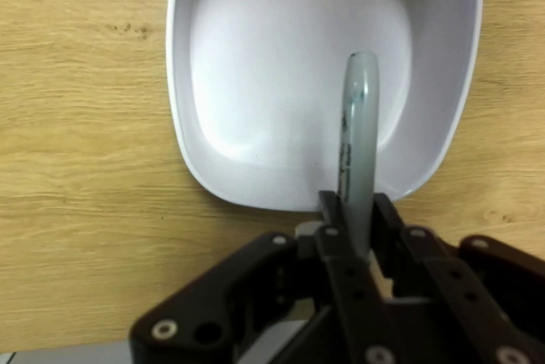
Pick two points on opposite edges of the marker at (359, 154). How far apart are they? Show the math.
True span ≈ 1.5 cm
Opposite edges: (340, 153), (376, 156)
Span in the image = √((376 − 340)² + (156 − 153)²) = 36 px
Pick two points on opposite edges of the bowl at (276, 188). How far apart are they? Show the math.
True span ≈ 17.3 cm
Opposite edges: (170, 105), (464, 105)
Span in the image = 464 − 170 = 294 px
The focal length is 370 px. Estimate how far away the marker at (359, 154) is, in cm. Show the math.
Distance = focal length × true span ÷ span in the image = 370 × 1.5 ÷ 36 = 15.4 cm
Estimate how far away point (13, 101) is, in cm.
25.5
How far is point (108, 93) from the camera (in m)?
0.26
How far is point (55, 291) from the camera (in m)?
0.31
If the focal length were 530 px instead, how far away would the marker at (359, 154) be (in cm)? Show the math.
Distance = focal length × true span ÷ span in the image = 530 × 1.5 ÷ 36 = 22.1 cm
